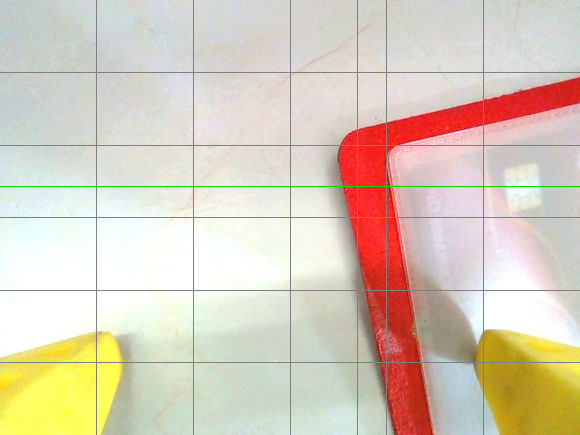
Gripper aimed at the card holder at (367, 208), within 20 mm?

no

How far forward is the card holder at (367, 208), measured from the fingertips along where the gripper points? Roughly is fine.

14 mm

